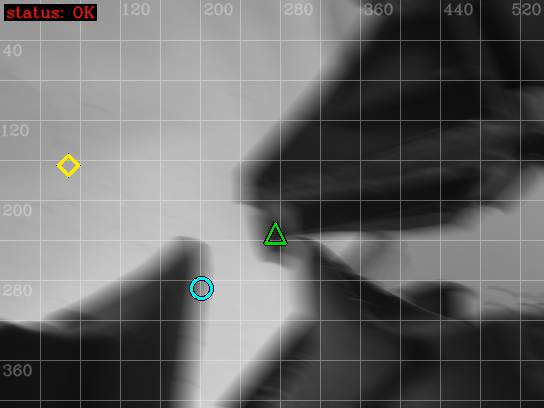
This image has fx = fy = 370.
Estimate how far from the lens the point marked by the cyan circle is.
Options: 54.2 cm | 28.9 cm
28.9 cm
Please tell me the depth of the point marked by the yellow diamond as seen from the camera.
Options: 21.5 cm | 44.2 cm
21.5 cm
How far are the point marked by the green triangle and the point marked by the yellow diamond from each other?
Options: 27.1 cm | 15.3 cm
15.3 cm
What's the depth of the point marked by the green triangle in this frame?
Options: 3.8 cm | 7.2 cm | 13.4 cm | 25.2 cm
13.4 cm
